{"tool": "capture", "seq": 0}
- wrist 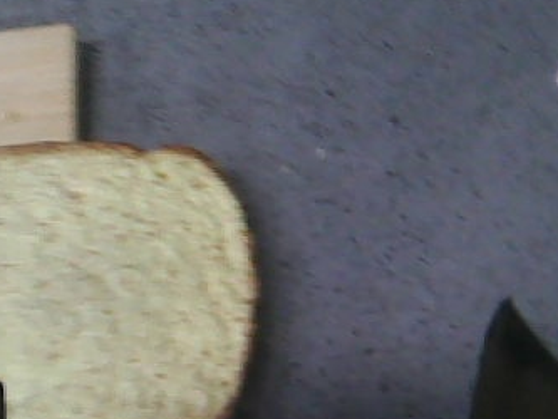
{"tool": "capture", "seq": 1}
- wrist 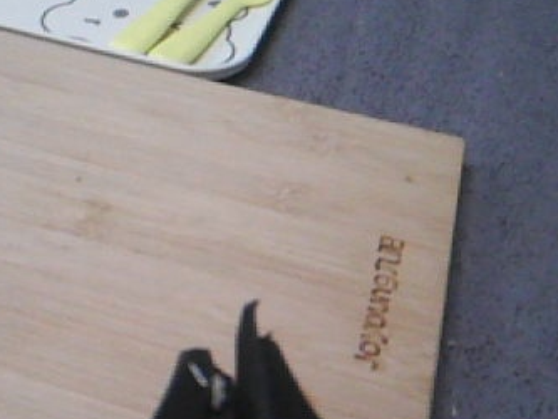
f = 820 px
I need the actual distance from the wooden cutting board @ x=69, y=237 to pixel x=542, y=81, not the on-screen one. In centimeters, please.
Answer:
About 30.2 centimetres.
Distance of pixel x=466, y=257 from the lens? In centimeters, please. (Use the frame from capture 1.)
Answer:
About 36.9 centimetres.
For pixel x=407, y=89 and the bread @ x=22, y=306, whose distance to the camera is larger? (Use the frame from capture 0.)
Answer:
Pixel x=407, y=89.
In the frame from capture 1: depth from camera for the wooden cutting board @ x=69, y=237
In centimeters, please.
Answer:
About 32.3 centimetres.
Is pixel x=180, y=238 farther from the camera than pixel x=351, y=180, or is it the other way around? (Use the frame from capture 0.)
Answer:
Pixel x=351, y=180.
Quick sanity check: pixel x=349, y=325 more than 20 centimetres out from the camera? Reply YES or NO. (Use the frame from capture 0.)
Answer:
YES.
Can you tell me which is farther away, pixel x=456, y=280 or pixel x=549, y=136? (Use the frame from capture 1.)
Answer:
Pixel x=549, y=136.
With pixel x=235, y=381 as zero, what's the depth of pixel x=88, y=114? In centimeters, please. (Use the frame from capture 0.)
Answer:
About 8.1 centimetres.
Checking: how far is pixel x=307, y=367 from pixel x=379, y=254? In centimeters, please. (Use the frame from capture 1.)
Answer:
About 6.8 centimetres.
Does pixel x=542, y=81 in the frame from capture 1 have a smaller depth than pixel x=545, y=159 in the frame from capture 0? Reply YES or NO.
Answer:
NO.
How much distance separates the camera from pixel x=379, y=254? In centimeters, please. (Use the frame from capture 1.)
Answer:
About 33.8 centimetres.
